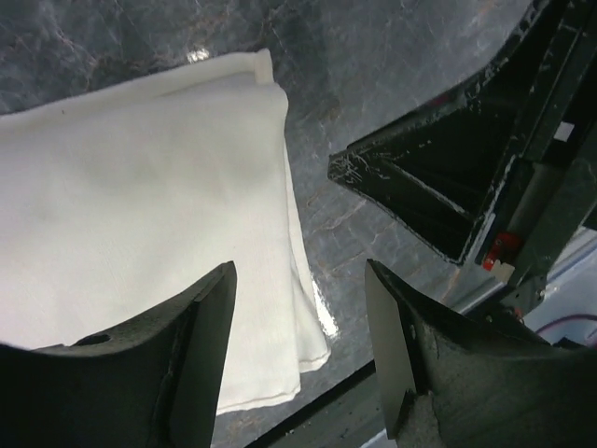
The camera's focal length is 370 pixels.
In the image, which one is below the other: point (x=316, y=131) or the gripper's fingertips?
The gripper's fingertips.
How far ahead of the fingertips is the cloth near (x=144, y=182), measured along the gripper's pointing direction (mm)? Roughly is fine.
52 millimetres.
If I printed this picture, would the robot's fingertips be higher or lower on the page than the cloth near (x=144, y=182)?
Lower.
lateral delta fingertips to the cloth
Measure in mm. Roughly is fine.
Left: 78 millimetres.
